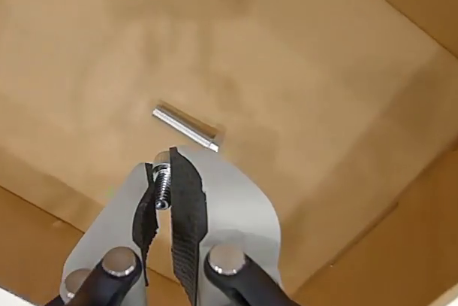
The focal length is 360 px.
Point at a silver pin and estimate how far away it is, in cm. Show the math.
Position in the image: (185, 130)
Endpoints: (155, 107), (218, 148)
Span in pixels = √((218 - 155)² + (148 - 107)²) = 75 px
Actual span ≈ 4.0 cm
Depth = focal length × actual span / span in pixels = 360 × 4.0 / 75 = 19.2 cm
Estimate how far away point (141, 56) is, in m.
0.18
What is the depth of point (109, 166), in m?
0.21
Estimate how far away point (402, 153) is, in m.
0.19
